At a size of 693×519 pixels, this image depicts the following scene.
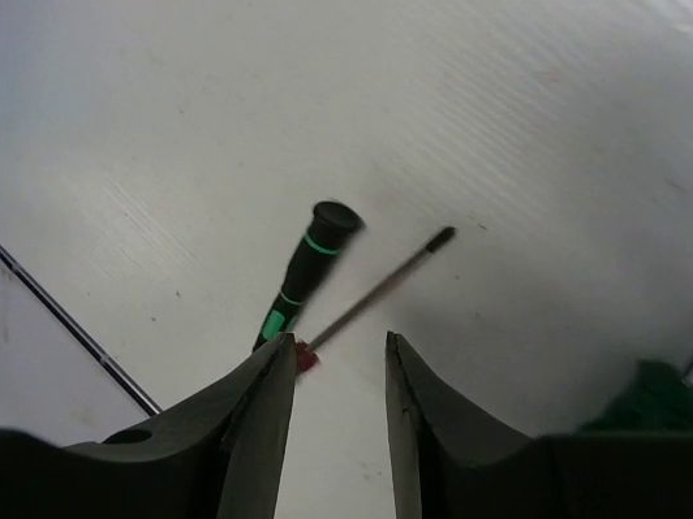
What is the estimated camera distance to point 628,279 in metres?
0.162

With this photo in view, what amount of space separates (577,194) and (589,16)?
2.01 inches

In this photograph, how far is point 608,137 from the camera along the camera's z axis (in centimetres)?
15.2

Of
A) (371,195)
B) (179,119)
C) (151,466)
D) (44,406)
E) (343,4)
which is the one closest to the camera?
(151,466)

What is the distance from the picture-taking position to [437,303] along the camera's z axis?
0.664 feet

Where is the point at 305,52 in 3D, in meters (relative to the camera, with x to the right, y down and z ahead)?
(-0.015, -0.077, 0.195)

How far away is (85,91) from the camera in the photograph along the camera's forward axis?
0.267m

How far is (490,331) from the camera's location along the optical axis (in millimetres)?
194

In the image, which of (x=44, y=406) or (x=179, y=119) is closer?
(x=179, y=119)

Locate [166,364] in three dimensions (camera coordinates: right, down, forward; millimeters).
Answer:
(-113, 67, 320)

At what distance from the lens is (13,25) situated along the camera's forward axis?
0.910 ft

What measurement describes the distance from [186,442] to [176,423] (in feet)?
0.040

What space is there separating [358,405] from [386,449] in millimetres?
26

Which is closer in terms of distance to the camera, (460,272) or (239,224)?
(460,272)

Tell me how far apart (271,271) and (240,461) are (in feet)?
0.544

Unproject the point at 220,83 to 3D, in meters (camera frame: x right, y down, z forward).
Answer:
(-0.053, -0.074, 0.220)

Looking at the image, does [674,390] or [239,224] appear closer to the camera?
[674,390]

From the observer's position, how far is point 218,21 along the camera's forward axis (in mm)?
210

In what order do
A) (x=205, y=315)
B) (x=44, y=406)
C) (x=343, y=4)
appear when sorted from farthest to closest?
(x=44, y=406)
(x=205, y=315)
(x=343, y=4)

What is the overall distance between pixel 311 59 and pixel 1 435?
18.2cm

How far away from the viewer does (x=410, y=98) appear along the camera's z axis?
0.179 metres

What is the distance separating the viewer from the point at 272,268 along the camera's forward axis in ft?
0.796
